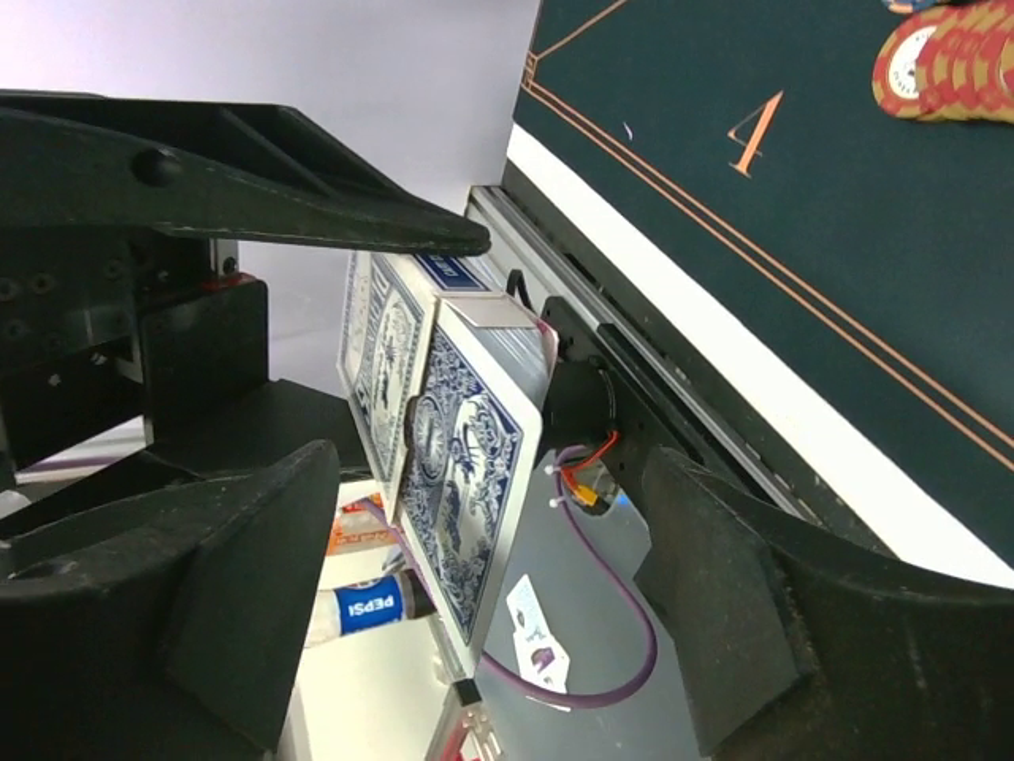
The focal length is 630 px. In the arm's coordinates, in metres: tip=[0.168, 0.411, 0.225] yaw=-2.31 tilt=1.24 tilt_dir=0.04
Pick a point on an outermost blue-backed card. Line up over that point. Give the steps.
Outermost blue-backed card: pixel (472, 424)
Where the gripper would land: (491, 457)
Gap right in the picture ≈ 0.008 m, ignoring height (the point only appears left of the landing spot because of the viewpoint)
Gap up in the picture ≈ 0.010 m
Picture right, in the arm's axes = (cos(yaw), sin(yaw)) = (cos(-2.31), sin(-2.31)) = (-0.674, -0.739)
Picture up, in the arm's axes = (-sin(yaw), cos(yaw)) = (0.739, -0.674)
Move = gap right · picture right + gap up · picture up = 0.008 · (-0.674, -0.739) + 0.010 · (0.739, -0.674) = (0.002, -0.013) m
Goal = tip + move = (0.168, 0.411) + (0.002, -0.013) = (0.170, 0.398) m
Distance to move = √(0.002² + (-0.013)²) = 0.013 m
Lined up to begin with (within 0.02 m)? 0.013 < 0.02, so yes
